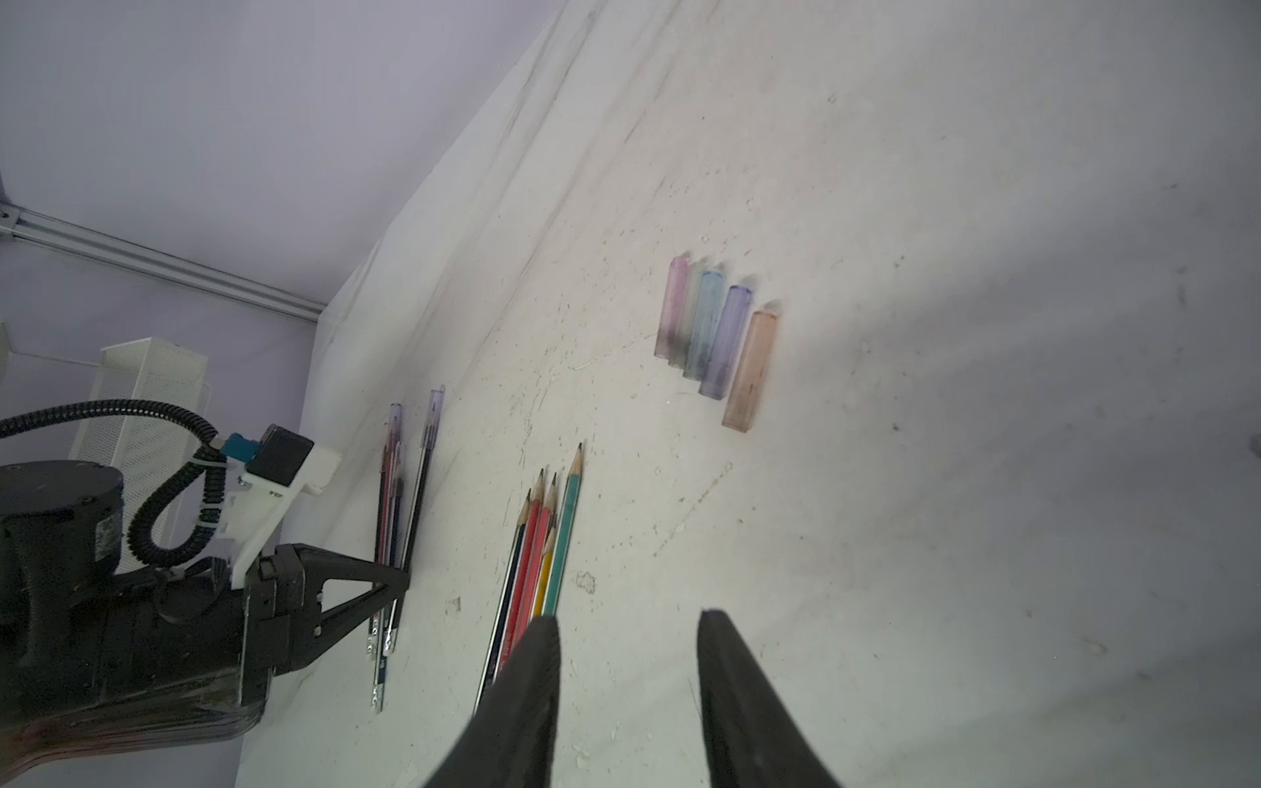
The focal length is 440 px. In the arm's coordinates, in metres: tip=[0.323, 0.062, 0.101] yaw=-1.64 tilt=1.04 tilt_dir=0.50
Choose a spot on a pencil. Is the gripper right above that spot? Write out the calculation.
Pencil: at (575, 469)
Spot straight below the gripper: (794, 608)
Offset right in the image ≈ -0.111 m
Offset up in the image ≈ 0.057 m
Image right, in the arm's axes = (cos(yaw), sin(yaw)) = (cos(-1.64), sin(-1.64)) = (-0.069, -0.998)
Image up, in the arm's axes = (-sin(yaw), cos(yaw)) = (0.998, -0.069)
Move = offset right × image right + offset up × image up = -0.111 × (-0.069, -0.998) + 0.057 × (0.998, -0.069) = (0.065, 0.107) m
Goal = tip + move = (0.323, 0.062) + (0.065, 0.107) = (0.388, 0.169) m
Distance to move = √(0.065² + 0.107²) = 0.125 m
Lined up (within 0.02 m)? 0.125 ≥ 0.02, so no
